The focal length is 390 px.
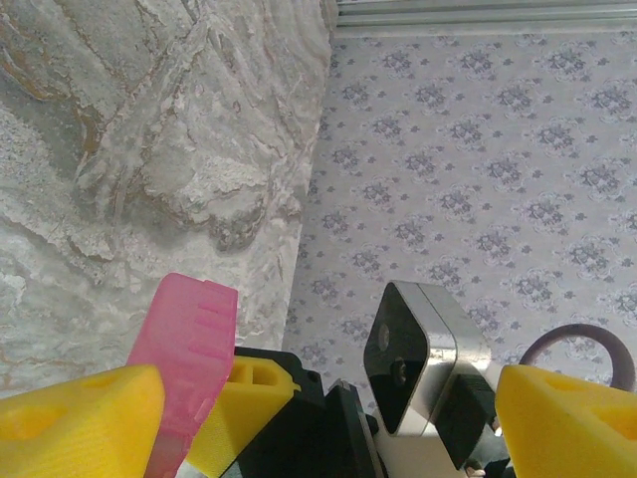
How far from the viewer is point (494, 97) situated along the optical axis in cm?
61.6

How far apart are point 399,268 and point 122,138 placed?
469mm

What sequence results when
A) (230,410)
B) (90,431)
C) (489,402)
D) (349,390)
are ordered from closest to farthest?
(90,431)
(489,402)
(230,410)
(349,390)

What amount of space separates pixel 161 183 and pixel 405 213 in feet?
1.383

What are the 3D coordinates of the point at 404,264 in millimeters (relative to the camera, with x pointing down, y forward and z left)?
(41, 642, -133)

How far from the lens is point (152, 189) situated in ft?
1.033

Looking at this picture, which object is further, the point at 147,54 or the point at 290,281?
the point at 290,281

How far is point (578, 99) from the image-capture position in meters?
0.578

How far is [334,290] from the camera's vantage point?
67.4cm

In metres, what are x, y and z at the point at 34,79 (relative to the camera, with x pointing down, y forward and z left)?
(-0.091, 0.218, 0.163)

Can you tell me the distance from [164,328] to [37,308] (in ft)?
0.639

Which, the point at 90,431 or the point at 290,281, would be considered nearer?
the point at 90,431

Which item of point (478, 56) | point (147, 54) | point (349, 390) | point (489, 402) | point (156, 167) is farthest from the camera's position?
point (478, 56)

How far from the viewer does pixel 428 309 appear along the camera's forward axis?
131 millimetres

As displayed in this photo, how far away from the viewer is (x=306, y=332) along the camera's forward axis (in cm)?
68.5

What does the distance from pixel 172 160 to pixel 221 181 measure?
0.075 metres

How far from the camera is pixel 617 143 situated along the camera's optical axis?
1.835ft

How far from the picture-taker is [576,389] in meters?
0.076

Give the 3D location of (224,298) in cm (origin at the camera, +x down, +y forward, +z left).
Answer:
(1.8, 11.8, 3.0)

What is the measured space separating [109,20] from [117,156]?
8.9 cm

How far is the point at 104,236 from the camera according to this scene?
0.908ft

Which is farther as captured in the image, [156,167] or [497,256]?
[497,256]

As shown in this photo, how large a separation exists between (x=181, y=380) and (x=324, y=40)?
0.614 m
